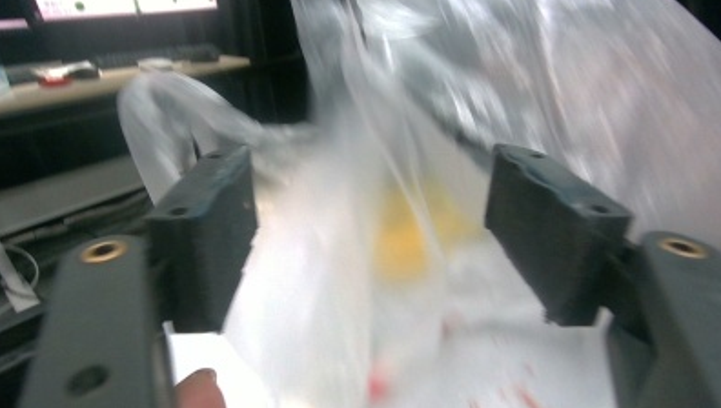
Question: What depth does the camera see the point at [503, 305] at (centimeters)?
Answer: 39.7

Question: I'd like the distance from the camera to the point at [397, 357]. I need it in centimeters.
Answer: 34.8

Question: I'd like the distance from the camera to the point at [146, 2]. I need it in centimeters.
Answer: 134.3

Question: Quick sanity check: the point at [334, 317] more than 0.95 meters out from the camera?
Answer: No.

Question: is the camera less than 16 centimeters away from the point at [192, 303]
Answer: Yes.

